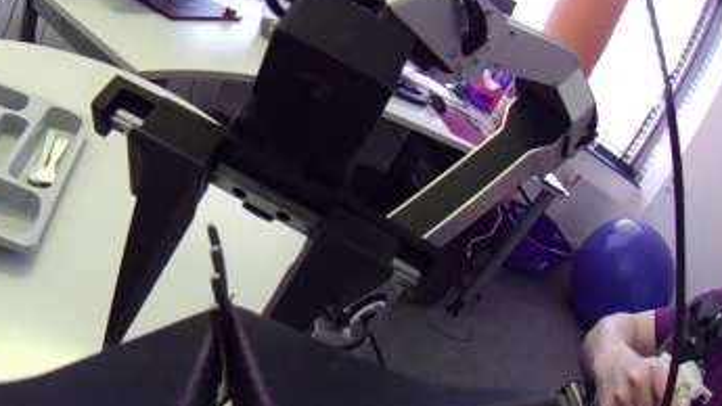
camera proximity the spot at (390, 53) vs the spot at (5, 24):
spot at (390, 53)
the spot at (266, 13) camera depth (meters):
1.45
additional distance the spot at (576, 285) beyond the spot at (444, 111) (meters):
0.99
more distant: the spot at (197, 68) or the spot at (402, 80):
spot at (402, 80)
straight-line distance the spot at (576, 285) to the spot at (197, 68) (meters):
2.60
